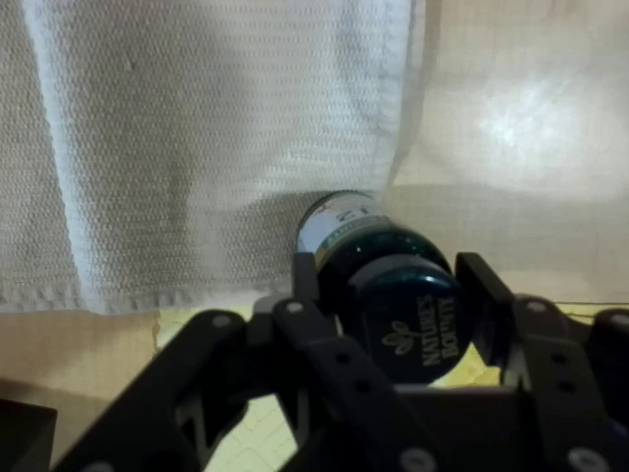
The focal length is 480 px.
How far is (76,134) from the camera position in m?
0.217

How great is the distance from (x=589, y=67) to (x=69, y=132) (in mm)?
249

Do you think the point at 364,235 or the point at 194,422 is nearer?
the point at 194,422

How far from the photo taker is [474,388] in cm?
10.0

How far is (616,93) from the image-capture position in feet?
0.796

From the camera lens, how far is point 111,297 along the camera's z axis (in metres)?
0.232

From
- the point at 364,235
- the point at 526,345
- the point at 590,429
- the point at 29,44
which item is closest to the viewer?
the point at 590,429

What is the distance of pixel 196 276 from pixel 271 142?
7.6cm

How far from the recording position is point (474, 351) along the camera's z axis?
266mm

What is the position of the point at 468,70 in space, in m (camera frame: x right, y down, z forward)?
(0.074, -0.080, 0.236)

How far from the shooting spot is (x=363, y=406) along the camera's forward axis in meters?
0.083

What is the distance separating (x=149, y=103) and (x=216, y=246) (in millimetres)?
75

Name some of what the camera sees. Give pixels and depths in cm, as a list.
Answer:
- dark cap (410, 322): 14.2 cm

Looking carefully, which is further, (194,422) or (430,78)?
(430,78)

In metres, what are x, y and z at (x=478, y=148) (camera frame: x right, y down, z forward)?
(0.083, -0.044, 0.246)

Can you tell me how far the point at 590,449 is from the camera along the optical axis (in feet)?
0.239

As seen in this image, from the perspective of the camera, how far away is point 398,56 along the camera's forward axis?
223 millimetres

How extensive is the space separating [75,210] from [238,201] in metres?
0.077
